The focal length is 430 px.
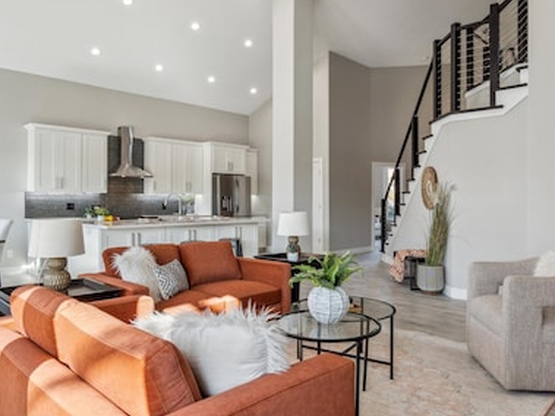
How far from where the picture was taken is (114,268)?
365 cm

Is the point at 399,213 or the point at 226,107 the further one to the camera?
the point at 226,107

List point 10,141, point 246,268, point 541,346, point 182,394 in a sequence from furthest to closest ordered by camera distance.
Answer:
point 10,141 > point 246,268 > point 541,346 > point 182,394

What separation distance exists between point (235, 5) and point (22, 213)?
4.85 metres

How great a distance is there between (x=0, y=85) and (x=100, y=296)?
5.71 meters

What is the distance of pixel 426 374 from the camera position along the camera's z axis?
310 cm

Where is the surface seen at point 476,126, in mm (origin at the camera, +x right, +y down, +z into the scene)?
(2430, -990, 5273)

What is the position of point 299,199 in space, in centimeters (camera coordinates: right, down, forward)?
(32, -11, 633)

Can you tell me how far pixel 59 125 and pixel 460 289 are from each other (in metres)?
6.97

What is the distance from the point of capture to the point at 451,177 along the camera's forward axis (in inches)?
221

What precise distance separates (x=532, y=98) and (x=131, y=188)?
699cm

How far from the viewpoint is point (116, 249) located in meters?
3.92

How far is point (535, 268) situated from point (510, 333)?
96cm

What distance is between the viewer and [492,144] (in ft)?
16.8

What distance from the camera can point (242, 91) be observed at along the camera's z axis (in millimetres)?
9543

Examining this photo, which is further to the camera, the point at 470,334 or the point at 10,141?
the point at 10,141

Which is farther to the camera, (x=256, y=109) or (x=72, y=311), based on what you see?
(x=256, y=109)

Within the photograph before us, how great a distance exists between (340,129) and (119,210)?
16.1 ft

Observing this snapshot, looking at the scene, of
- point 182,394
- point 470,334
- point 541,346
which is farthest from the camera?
point 470,334

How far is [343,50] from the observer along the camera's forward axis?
9.20 meters

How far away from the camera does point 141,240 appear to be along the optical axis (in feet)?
21.8

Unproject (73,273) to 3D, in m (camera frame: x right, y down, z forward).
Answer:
(-3.07, 0.99, 6.60)

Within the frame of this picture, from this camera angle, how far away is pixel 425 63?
33.3ft
